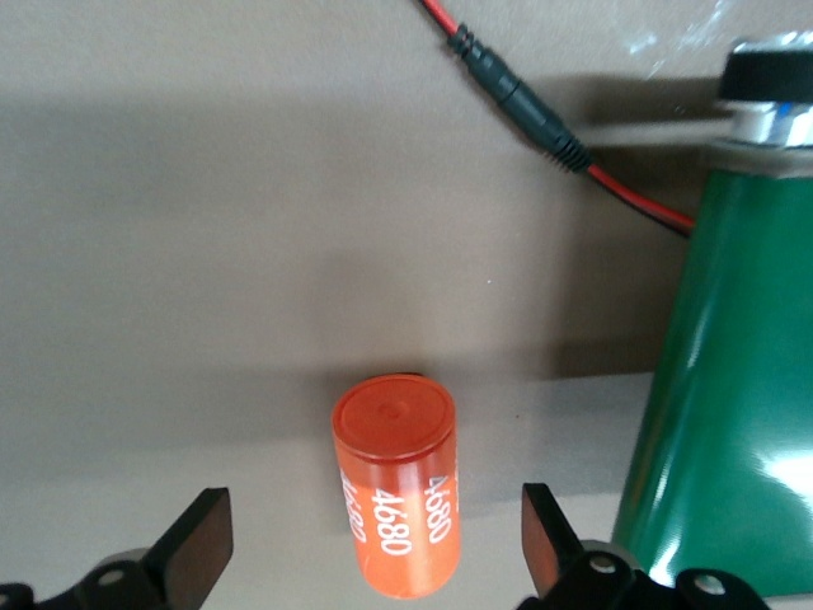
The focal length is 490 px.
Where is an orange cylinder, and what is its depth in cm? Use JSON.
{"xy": [394, 422], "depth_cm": 17.8}
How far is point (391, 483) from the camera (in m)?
0.17
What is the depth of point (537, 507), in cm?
13.1
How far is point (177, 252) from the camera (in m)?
0.17
